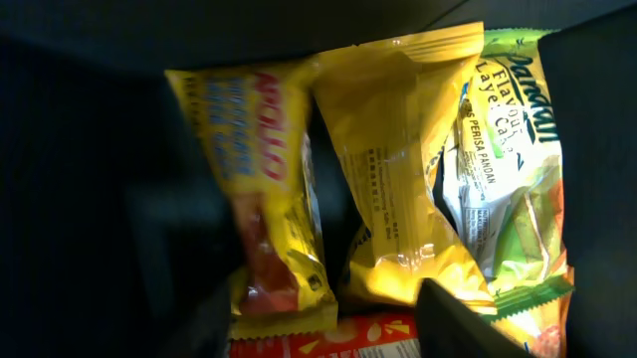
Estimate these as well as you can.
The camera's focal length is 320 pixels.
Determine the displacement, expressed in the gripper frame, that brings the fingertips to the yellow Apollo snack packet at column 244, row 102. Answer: 2.4 cm left, 4.8 cm up, 3.6 cm forward.
